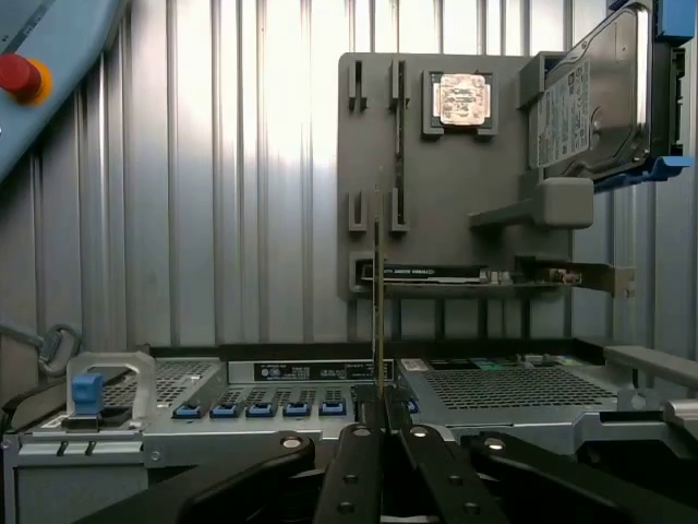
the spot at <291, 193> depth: 381 millimetres.
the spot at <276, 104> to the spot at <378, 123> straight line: 93 millimetres.
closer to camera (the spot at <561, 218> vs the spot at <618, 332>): The spot at <561, 218>.
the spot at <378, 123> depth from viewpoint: 377 millimetres.
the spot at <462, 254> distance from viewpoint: 379 millimetres.
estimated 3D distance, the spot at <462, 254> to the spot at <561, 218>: 137 millimetres.
